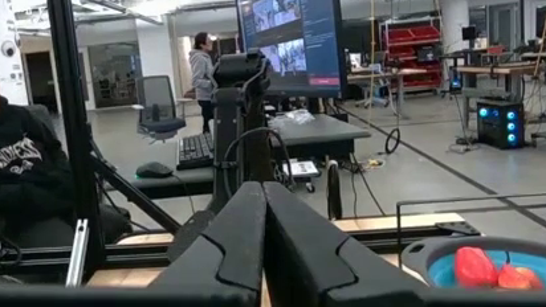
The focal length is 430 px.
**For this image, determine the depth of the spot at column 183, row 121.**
177.9 inches.

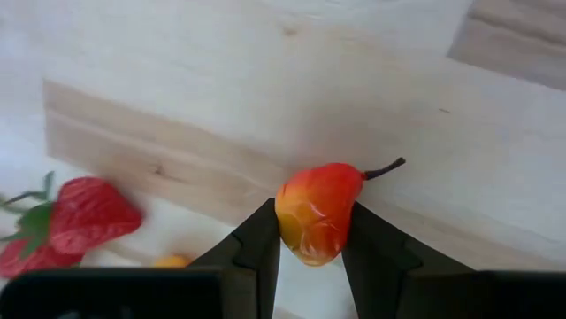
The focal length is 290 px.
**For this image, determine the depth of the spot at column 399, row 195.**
4.3 inches.

